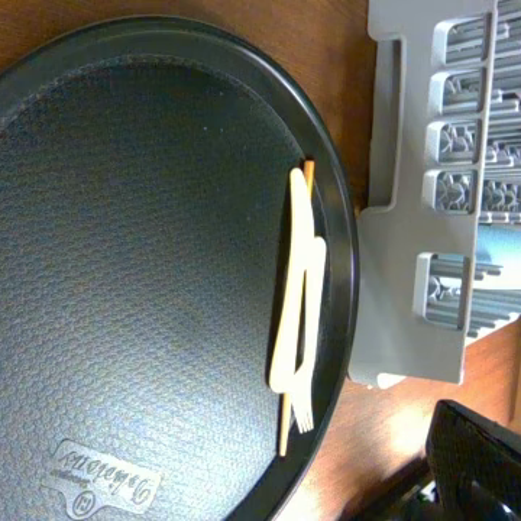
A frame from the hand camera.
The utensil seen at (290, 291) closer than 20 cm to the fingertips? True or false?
false
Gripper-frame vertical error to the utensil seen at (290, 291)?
11.3 cm down
